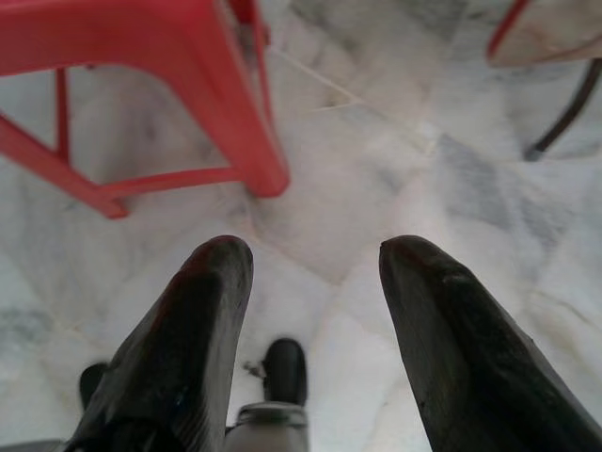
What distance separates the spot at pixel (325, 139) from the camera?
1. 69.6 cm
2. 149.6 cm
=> 1.
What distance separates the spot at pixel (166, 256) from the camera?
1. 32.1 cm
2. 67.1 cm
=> 2.
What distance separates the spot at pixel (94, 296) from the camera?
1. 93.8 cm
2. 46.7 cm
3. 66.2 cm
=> 3.
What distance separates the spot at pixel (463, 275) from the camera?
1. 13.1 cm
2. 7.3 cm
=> 2.
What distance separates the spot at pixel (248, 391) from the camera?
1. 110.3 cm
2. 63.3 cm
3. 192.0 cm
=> 2.
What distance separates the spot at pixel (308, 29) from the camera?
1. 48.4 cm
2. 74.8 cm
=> 2.
